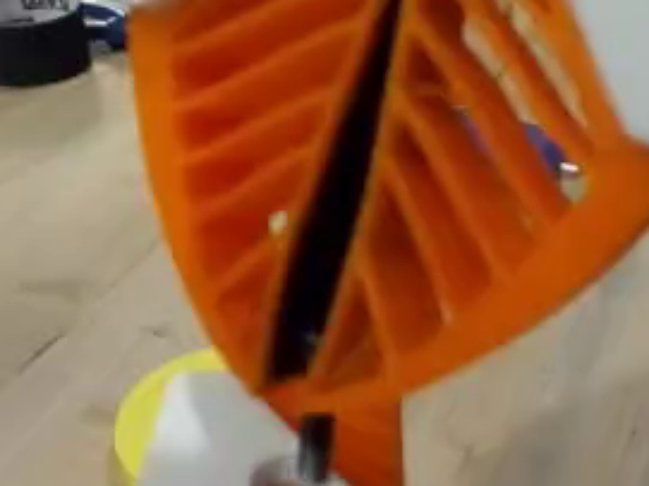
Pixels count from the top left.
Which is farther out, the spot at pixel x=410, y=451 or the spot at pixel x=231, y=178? the spot at pixel x=410, y=451
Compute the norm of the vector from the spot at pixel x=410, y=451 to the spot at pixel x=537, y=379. 7.6cm
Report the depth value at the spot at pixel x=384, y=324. 12.5cm
